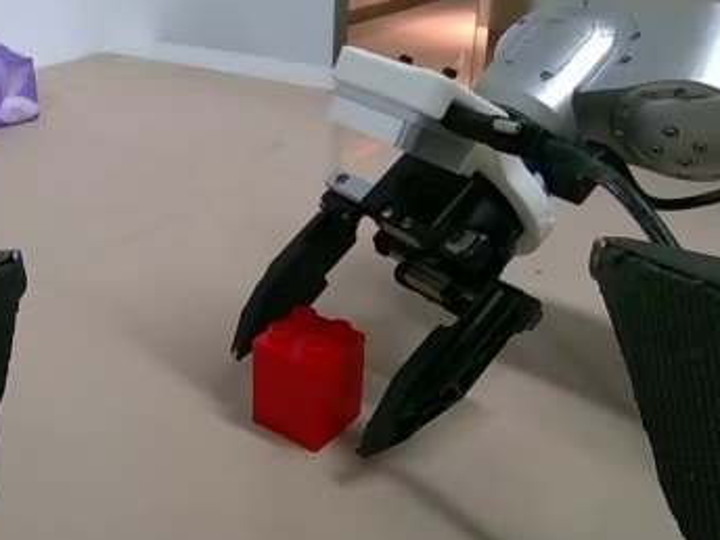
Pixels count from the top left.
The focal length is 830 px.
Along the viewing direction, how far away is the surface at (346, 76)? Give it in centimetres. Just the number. 27.4
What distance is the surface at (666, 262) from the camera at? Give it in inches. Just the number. 3.6
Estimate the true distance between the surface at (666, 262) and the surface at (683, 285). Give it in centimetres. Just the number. 0.5
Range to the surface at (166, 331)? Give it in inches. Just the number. 14.6
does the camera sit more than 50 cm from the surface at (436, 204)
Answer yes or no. No
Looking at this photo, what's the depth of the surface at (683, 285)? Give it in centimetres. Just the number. 8.8
